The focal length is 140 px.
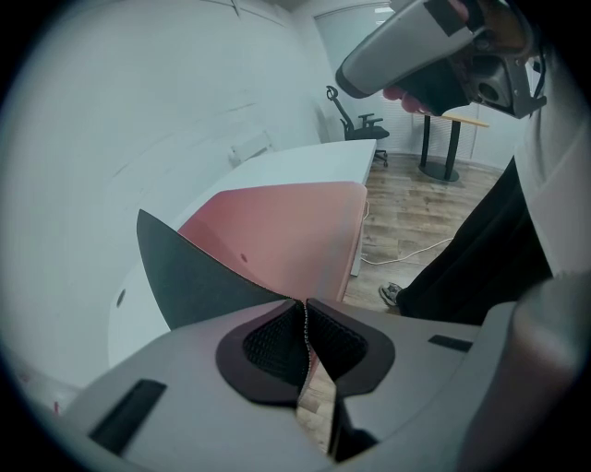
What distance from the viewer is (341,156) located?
32.2cm

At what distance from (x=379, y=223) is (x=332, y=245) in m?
1.128

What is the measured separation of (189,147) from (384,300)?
1317 millimetres

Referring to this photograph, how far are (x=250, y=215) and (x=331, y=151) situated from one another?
0.301m

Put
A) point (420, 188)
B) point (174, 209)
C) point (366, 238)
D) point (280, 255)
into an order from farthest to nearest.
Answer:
point (420, 188), point (366, 238), point (174, 209), point (280, 255)

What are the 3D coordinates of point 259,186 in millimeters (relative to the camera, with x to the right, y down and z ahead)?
(-95, -115, 321)

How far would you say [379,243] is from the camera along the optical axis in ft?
3.099

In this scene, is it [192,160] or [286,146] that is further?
[286,146]

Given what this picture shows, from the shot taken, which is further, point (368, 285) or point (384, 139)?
point (384, 139)

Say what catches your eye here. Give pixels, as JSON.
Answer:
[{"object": "office chair", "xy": [359, 125]}]

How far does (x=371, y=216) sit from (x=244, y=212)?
1.180 meters

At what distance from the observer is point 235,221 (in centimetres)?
24.6

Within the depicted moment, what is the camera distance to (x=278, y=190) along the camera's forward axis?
273 mm

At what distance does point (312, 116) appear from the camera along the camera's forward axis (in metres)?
1.421

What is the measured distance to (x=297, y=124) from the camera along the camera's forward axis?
120.8 cm

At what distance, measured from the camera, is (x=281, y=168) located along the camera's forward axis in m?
0.382

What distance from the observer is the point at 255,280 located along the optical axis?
148 mm

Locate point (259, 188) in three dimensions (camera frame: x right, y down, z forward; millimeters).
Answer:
(-90, -107, 313)
